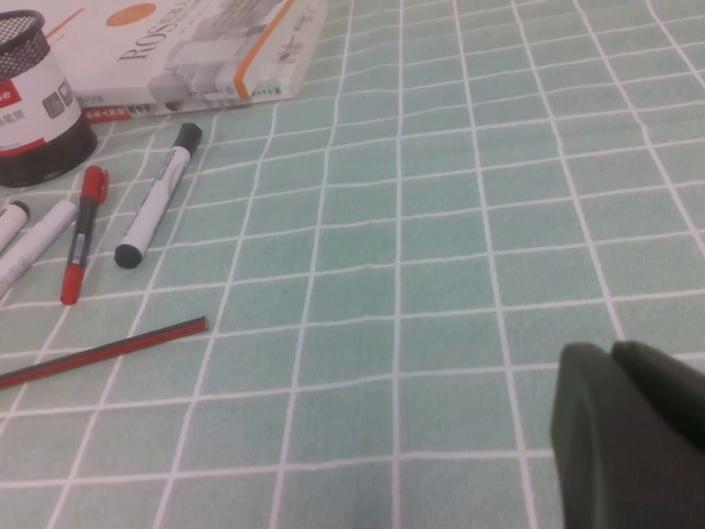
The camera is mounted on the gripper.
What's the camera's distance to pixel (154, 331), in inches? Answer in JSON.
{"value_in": 13}
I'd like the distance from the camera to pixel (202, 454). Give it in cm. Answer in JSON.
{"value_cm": 28}
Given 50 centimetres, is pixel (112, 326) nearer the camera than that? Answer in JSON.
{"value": true}
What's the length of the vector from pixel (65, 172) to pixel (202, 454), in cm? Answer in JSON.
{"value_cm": 30}
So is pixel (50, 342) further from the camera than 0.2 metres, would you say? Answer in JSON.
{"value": true}
